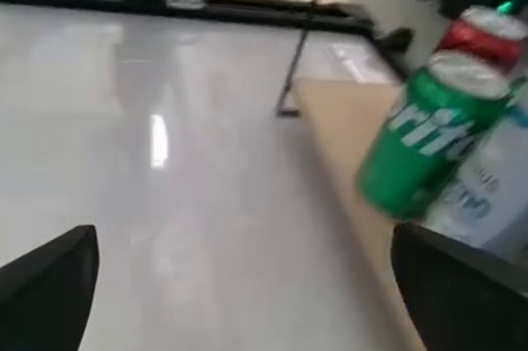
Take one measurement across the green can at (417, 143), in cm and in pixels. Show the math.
True span ≈ 13.1 cm
Edges: (371, 202), (482, 62)
Span in pixels = √((482 − 371)² + (202 − 62)²) = 179 px
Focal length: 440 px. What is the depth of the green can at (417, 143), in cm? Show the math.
Distance = focal length × true span ÷ span in pixels = 440 × 13.1 ÷ 179 = 32.2 cm
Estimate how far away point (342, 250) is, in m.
0.395
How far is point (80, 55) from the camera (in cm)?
55.6
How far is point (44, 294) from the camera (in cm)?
7.7
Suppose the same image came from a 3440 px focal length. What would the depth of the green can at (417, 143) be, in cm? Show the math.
Distance = focal length × true span ÷ span in pixels = 3440 × 13.1 ÷ 179 = 251.8 cm
